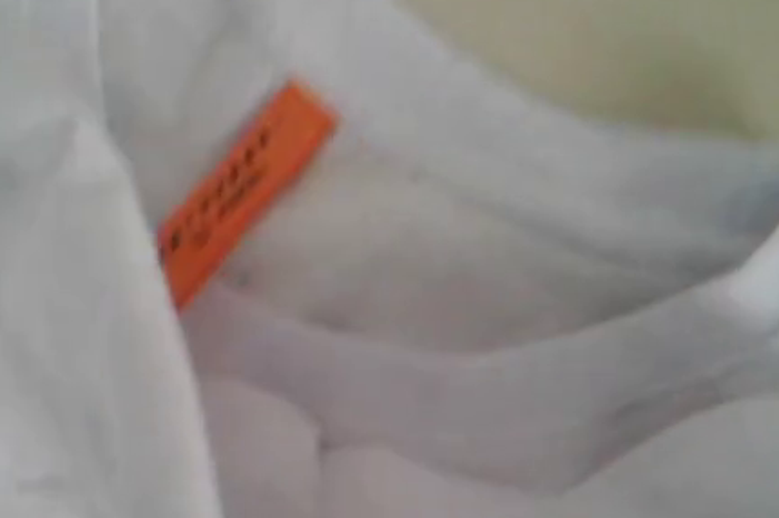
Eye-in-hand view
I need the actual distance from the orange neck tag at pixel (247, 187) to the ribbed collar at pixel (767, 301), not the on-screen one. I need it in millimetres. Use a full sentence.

distance from the orange neck tag at pixel (247, 187) to the ribbed collar at pixel (767, 301) is roughly 106 mm

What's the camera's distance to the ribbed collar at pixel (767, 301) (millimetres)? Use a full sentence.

The ribbed collar at pixel (767, 301) has a depth from the camera of 170 mm.

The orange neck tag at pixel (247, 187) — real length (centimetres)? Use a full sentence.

The maximum extent of the orange neck tag at pixel (247, 187) is roughly 5 cm.

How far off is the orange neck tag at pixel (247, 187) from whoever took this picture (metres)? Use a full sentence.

Measured from the camera, the orange neck tag at pixel (247, 187) is 0.19 m away.

